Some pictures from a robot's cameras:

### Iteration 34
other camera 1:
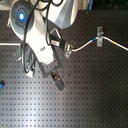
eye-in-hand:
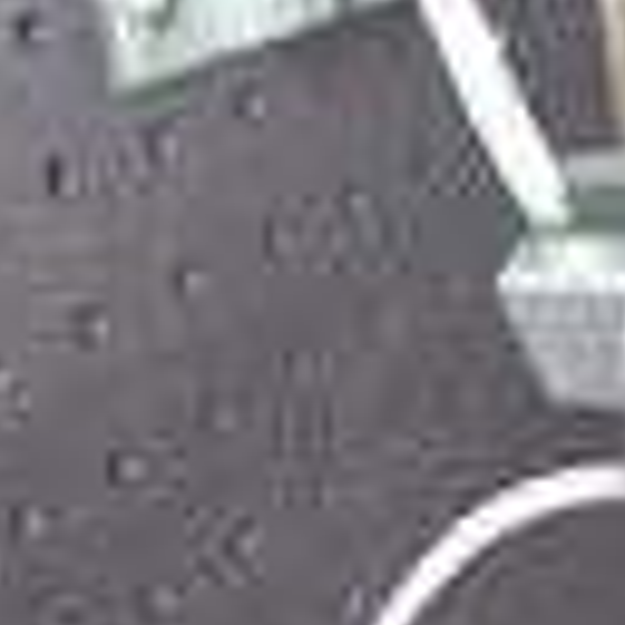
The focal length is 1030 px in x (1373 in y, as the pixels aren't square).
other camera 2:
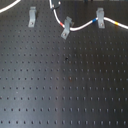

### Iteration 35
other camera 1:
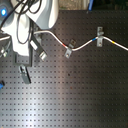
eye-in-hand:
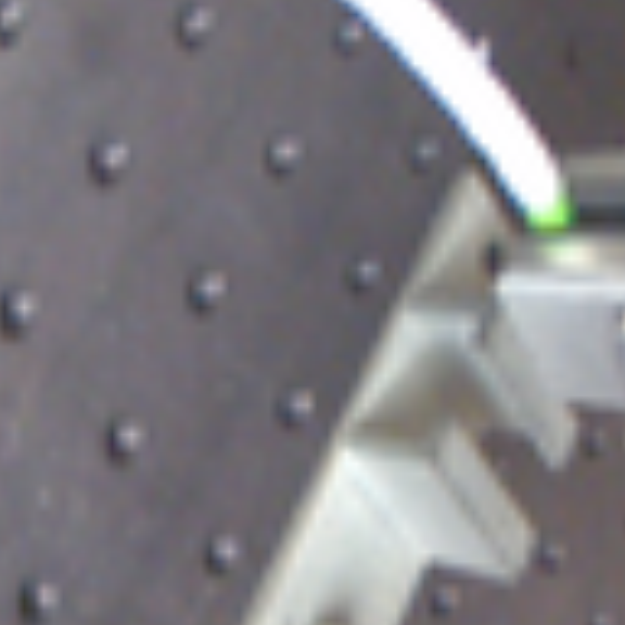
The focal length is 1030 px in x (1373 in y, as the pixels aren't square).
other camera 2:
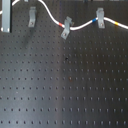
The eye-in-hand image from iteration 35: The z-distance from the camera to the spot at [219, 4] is 17.8 cm.
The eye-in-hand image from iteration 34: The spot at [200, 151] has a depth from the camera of 23.2 cm.
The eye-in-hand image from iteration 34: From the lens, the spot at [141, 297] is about 22.5 cm away.
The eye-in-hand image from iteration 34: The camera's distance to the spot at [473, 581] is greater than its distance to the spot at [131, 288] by 6.3 cm.
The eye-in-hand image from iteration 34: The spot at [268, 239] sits 24.9 cm from the camera.
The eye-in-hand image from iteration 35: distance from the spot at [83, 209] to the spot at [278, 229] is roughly 3.8 cm
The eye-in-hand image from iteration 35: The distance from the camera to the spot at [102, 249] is 16.5 cm.
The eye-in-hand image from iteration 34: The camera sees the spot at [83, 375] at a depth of 21.7 cm.
